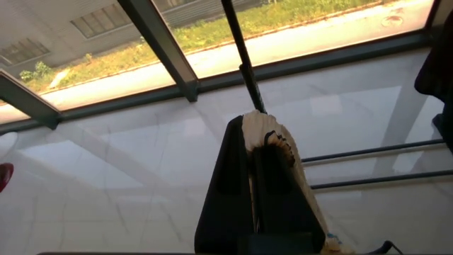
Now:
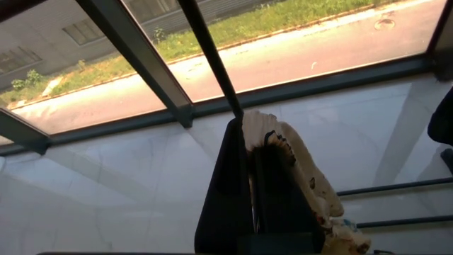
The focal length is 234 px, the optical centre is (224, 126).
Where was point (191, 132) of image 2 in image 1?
[196, 106]
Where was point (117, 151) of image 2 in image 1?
[124, 127]
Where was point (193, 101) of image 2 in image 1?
[199, 77]
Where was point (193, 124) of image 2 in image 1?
[198, 98]
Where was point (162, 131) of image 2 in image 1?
[169, 108]
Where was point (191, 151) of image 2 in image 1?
[197, 126]
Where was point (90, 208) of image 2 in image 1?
[97, 180]
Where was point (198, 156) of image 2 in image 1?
[204, 130]
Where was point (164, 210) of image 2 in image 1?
[170, 180]
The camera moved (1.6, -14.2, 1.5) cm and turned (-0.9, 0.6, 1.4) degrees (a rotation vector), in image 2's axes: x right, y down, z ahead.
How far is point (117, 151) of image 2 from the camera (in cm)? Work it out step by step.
In image 1: (124, 127)
Lens distortion: small
Without the rotation = (124, 127) rotated by (0.9, -0.6, -1.4) degrees = (121, 126)
Disparity in y = 126 - 151 = -25 px
Pixels from centre = 126 - 126 = 0 px
Depth = (focal length × move down - pixels from centre × move ahead) / disparity = (234 × (-14.2) - 0 × 1.5) / (-25) = (-3322.8 - 0) / (-25) = -3322.8 / (-25) = 132.9 cm
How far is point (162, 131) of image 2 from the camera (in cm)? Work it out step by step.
In image 1: (169, 108)
Lens distortion: small
Without the rotation = (169, 108) rotated by (0.9, -0.6, -1.4) degrees = (166, 106)
Disparity in y = 106 - 131 = -25 px
Pixels from centre = 106 - 126 = -20 px
Depth = (focal length × move down - pixels from centre × move ahead) / disparity = (234 × (-14.2) - (-20) × 1.5) / (-25) = (-3322.8 - (-30)) / (-25) = -3292.8 / (-25) = 131.7 cm
